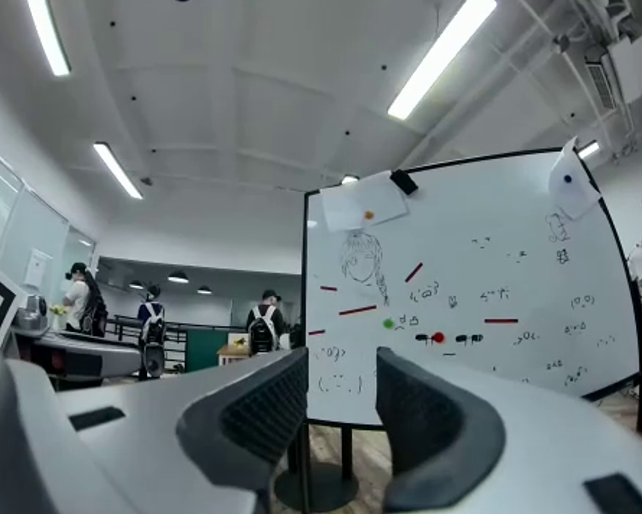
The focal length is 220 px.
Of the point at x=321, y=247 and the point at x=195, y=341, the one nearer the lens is the point at x=321, y=247.
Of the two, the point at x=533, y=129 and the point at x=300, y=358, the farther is the point at x=533, y=129.
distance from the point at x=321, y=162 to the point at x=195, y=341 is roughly 365cm
